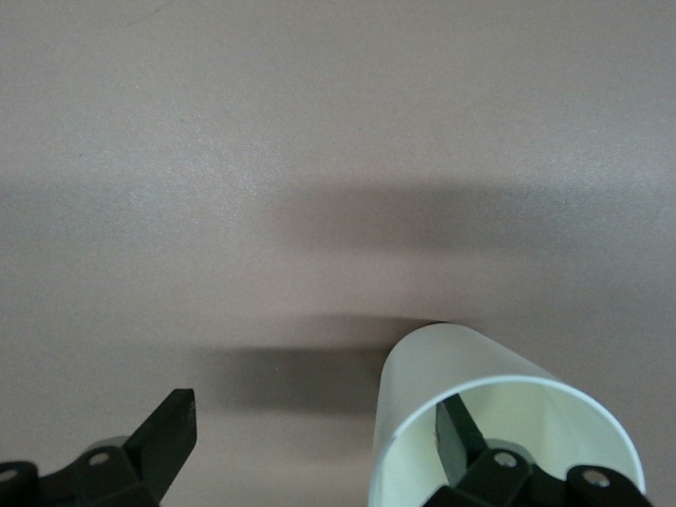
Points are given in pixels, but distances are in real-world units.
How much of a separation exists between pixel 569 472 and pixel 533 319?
0.10 meters

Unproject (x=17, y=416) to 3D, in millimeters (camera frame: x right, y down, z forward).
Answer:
(-159, 78, 199)

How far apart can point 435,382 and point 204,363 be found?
0.388ft

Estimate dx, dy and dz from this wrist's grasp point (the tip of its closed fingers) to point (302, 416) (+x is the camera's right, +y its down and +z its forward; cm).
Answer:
(-0.9, 1.5, 3.5)

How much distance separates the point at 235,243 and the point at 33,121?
10.2 centimetres

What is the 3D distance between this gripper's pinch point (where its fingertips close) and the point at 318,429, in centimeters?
4.2

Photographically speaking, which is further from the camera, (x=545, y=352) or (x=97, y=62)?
(x=545, y=352)

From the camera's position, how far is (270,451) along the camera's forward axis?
7.96 inches

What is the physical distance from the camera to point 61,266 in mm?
188

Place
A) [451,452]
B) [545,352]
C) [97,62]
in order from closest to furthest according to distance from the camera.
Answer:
[451,452] → [97,62] → [545,352]

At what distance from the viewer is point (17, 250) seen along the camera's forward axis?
18.7cm

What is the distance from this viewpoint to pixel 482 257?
0.618 feet

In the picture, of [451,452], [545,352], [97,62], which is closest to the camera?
[451,452]

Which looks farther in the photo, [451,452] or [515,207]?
[515,207]

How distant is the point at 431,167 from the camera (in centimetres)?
18.2

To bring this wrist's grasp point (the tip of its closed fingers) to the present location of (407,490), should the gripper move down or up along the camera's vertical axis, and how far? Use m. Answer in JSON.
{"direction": "down", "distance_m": 0.027}

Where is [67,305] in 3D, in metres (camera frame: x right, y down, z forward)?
(-0.129, 0.022, 0.191)

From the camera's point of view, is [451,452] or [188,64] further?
[188,64]

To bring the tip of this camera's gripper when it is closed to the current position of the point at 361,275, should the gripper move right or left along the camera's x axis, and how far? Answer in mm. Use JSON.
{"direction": "right", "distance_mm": 20}

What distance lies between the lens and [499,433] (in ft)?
0.62

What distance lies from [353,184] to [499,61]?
82 millimetres

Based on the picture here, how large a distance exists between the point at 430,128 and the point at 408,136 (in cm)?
1.0

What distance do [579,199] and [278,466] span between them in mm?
192

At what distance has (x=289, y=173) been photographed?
18.2cm

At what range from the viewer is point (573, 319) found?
0.19 meters

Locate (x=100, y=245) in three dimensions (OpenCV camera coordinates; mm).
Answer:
(-110, -6, 187)

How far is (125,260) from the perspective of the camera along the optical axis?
0.616 feet
